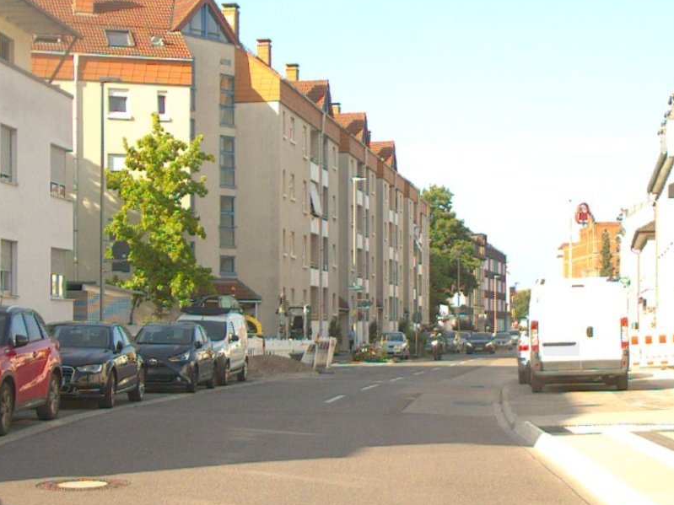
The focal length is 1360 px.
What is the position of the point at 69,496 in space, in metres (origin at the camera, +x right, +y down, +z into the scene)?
(-2.26, 1.97, 11.38)

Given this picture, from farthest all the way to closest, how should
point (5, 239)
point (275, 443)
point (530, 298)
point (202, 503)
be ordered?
point (5, 239) → point (530, 298) → point (275, 443) → point (202, 503)

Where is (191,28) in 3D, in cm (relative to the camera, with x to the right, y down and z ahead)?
(-693, -1018, 6527)

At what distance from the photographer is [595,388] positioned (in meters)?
29.4

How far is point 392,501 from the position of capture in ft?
36.9

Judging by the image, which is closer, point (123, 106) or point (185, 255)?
point (185, 255)

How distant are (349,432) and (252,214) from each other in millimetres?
48761

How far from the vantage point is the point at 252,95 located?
66.7 m

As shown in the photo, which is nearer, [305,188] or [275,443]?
[275,443]

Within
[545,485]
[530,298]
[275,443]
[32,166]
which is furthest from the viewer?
[32,166]

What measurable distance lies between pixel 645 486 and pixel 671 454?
7.12 ft

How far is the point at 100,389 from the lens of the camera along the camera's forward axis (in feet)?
73.3

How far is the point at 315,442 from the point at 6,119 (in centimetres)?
2002

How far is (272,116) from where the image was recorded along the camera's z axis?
66.5m

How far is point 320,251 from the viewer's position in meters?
76.9

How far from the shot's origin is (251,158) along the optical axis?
219 feet

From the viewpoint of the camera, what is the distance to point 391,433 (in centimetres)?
1805

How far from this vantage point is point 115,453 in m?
15.1

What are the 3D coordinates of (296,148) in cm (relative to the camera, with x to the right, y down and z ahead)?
(-211, -513, 7116)

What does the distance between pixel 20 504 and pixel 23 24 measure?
28827 mm

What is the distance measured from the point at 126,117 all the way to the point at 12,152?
86.3ft

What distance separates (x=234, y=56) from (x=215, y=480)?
5572 centimetres
